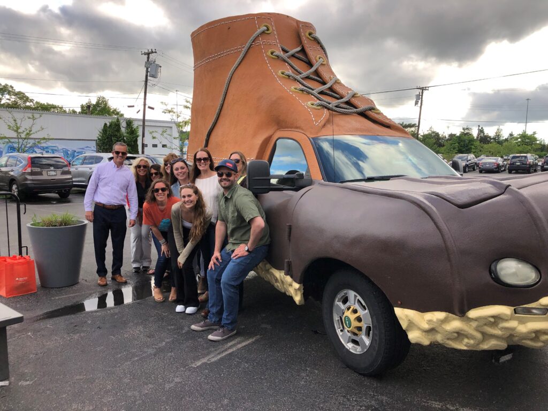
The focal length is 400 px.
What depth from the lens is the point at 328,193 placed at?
10.2 feet

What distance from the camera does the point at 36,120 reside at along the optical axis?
30891 mm

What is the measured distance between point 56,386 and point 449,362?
3014mm

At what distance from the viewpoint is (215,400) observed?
108 inches

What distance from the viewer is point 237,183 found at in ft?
13.6

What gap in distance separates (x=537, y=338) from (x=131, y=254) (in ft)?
18.4

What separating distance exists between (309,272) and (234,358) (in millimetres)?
957

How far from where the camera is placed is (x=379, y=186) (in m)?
3.02

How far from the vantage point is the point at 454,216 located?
2264mm

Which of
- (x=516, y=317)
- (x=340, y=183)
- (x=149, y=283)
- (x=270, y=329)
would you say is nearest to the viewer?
(x=516, y=317)

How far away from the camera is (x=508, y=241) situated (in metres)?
2.18

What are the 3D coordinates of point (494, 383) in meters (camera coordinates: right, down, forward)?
(1.60, 1.29, 2.92)

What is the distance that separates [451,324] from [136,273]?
4.88 meters

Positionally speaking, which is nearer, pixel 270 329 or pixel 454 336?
pixel 454 336

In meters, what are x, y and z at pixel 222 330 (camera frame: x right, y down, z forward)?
(-0.48, 1.16, 3.73)

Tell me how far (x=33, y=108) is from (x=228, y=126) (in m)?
58.7

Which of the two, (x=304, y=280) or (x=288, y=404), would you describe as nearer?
(x=288, y=404)

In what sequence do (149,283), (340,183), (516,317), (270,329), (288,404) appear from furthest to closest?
(149,283) > (270,329) > (340,183) > (288,404) > (516,317)

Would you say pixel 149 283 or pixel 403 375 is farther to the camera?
pixel 149 283

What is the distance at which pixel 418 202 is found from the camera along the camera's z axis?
7.74 ft

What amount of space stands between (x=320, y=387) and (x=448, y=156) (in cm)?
6764

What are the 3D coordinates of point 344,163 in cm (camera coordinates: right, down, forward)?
(65, -39, 369)

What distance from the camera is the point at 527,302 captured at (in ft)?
7.06
